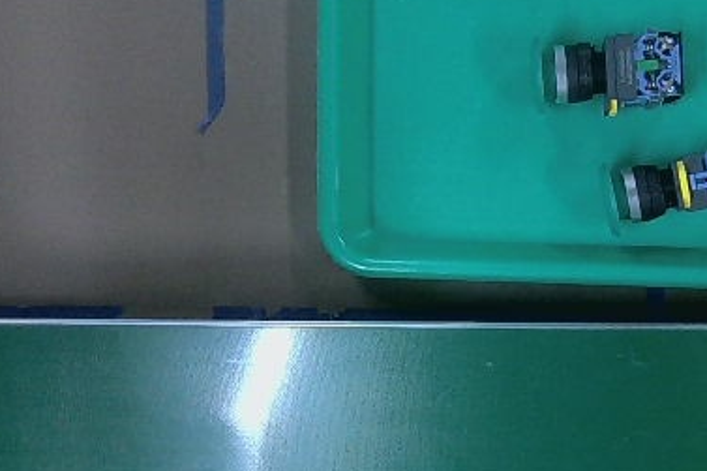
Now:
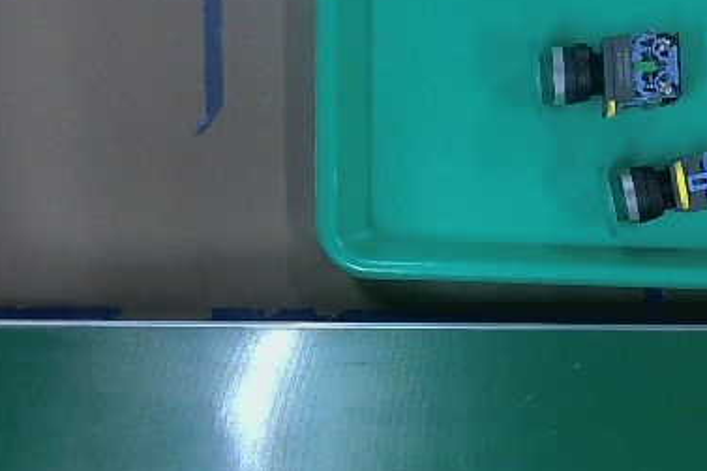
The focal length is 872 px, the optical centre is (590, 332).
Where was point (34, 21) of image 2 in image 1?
[35, 19]
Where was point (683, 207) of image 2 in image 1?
[685, 206]
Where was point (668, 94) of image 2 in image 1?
[670, 93]
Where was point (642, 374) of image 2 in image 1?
[644, 373]
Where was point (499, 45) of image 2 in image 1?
[501, 44]
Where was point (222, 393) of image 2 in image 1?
[223, 392]
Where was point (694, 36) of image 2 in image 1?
[697, 35]
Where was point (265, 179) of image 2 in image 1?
[266, 177]
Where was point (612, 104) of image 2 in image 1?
[614, 102]
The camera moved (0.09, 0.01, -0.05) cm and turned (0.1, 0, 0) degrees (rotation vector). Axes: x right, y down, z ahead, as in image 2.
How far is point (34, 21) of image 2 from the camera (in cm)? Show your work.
Same point in image 1: (35, 19)
Lens distortion: small
Corrected for the turn = (35, 19) rotated by (-0.1, 0, 0) degrees = (35, 21)
Parallax in x = 35 - 34 = 1 px, too small to triangulate
Estimated depth ≈ 47.8 cm
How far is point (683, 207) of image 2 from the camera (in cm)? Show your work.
Same point in image 1: (685, 206)
Lens distortion: small
Corrected for the turn = (685, 206) rotated by (-0.1, 0, 0) degrees = (685, 208)
Parallax in x = 685 - 683 = 2 px, too small to triangulate
Estimated depth ≈ 44.7 cm
